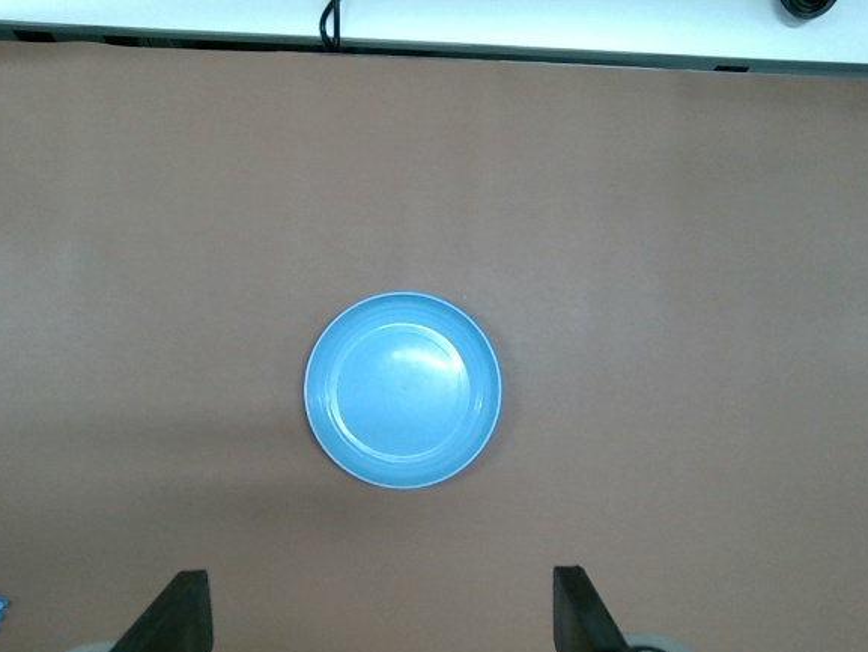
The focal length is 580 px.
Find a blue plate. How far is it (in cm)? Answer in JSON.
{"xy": [403, 380], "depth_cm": 60.3}
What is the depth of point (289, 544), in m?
0.603
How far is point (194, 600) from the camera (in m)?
0.139
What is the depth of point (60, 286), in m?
0.604
